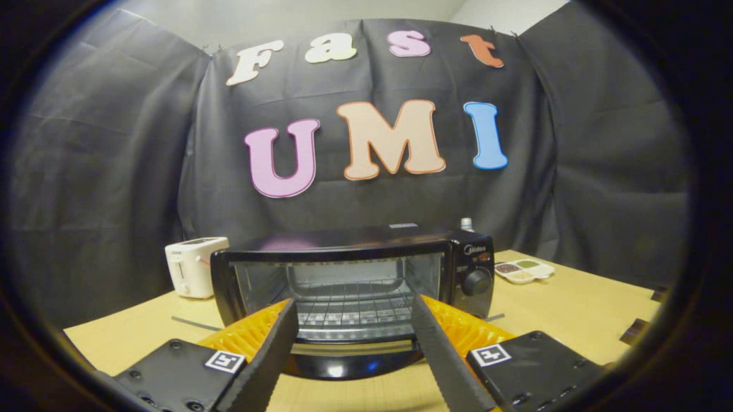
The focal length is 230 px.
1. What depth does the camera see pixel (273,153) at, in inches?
31.2 inches, roughly.
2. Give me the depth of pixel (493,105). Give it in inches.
29.6 inches from the camera.
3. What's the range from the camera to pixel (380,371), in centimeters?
24.4 centimeters from the camera.
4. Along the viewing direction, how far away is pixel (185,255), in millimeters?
It's 433 millimeters away.
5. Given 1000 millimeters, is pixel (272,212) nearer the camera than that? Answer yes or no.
yes
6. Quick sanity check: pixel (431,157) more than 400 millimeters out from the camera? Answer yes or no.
yes
